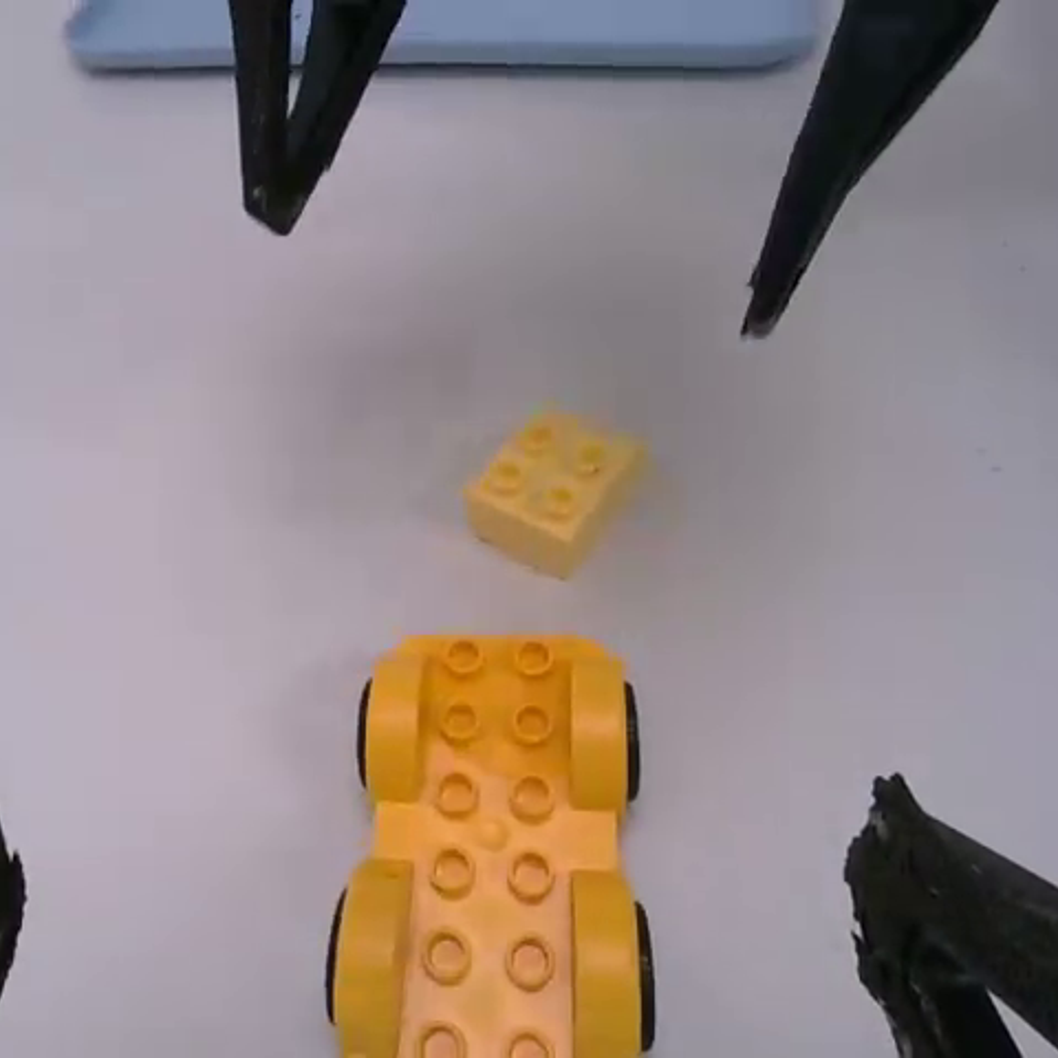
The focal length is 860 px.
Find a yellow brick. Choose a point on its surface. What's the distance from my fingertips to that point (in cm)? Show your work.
Where the fingertips would meet: at (424, 849), depth: about 9.5 cm
Yellow brick: at (554, 492), depth: about 22.6 cm
Forward = object depth - fingertip depth = 22.6 - 9.5 = 13.1 cm
Right of the fingertips: about 3.5 cm
Down from the fingertips: about -4.6 cm
Straight-line distance = sqrt(forward^2 + right^2 + down^2) = sqrt(13.1^2 + 3.5^2 + (-4.6)^2) = 14.3 cm
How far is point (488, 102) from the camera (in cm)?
38.7
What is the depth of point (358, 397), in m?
0.285
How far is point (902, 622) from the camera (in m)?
0.218
